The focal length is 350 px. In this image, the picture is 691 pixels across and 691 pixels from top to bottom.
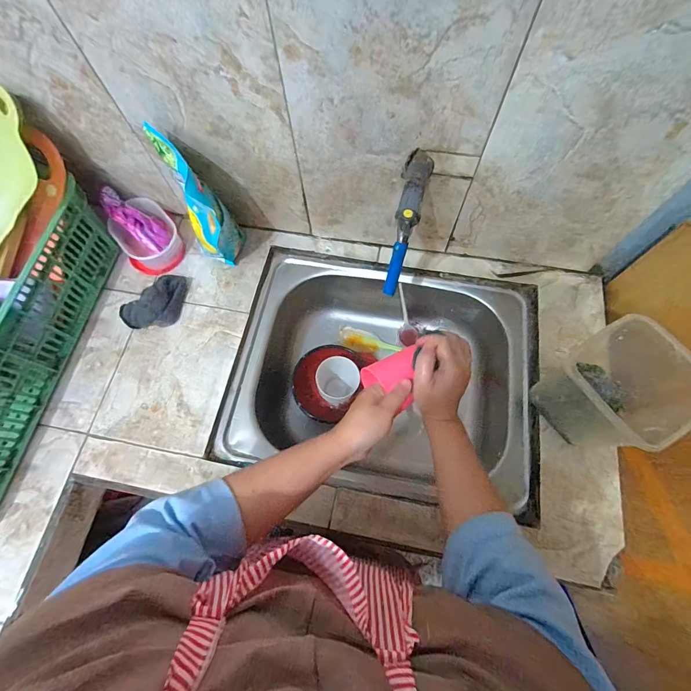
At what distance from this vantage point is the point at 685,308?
0.497 m

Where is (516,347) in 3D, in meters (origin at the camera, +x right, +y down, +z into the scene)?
(0.296, 0.004, 0.601)

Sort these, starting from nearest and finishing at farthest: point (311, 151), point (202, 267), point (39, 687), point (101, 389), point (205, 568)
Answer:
point (39, 687)
point (205, 568)
point (311, 151)
point (101, 389)
point (202, 267)

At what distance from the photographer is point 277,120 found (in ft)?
1.500

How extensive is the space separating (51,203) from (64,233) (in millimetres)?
57

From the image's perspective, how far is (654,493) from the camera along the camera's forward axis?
0.606 meters

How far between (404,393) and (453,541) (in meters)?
0.165

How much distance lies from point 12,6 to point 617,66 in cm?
64.2

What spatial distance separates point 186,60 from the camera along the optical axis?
0.407 meters

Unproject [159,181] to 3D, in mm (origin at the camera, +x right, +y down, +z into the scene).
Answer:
(-332, -293, 620)

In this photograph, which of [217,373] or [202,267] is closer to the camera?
[217,373]

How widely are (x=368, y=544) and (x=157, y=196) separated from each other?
708 mm

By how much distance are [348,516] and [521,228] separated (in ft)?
1.683

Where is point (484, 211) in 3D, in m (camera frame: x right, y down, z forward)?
(0.214, -0.205, 0.534)

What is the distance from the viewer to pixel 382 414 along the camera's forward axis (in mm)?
399

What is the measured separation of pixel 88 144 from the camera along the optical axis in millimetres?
565

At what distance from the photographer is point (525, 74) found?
1.161ft

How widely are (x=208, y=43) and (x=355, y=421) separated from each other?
451mm

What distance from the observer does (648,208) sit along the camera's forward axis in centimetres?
46.6

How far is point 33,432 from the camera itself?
547 millimetres

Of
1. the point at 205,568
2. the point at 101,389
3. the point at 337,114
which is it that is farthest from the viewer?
the point at 101,389

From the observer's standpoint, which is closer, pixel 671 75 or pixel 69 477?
pixel 671 75
